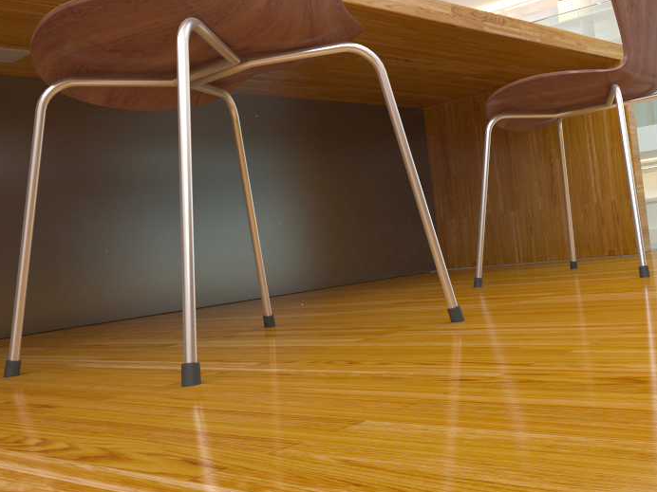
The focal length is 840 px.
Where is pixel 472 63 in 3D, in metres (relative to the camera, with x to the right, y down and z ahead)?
(0.38, -0.48, 2.20)

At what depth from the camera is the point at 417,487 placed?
0.37 metres

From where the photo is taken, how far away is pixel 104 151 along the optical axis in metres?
1.99

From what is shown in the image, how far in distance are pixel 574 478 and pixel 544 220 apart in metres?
2.29

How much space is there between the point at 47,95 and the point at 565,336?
0.67 m

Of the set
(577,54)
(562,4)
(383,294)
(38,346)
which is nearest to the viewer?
(38,346)

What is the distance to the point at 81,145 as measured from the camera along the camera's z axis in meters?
1.95

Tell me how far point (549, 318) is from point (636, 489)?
658 millimetres

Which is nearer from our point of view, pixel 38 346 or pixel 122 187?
pixel 38 346

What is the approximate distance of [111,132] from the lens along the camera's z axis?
79.0 inches

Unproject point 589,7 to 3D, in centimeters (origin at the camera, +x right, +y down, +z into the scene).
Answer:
(80, -73, 252)

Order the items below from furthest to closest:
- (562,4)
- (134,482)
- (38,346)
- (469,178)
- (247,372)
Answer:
(562,4) > (469,178) > (38,346) > (247,372) > (134,482)

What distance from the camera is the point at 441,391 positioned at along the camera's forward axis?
0.59 m

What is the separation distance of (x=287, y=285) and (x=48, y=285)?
692mm

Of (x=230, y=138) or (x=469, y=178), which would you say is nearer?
(x=230, y=138)

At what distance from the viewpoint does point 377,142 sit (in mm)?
2676

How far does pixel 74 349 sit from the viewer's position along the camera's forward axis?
4.33ft

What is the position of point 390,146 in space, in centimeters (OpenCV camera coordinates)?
(20, -32, 272)

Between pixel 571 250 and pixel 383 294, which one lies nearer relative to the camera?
pixel 383 294

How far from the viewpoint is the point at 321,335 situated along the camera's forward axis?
1094 mm

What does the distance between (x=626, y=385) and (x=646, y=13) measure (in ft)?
4.18

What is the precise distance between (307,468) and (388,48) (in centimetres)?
162

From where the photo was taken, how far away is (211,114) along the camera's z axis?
2.22 m
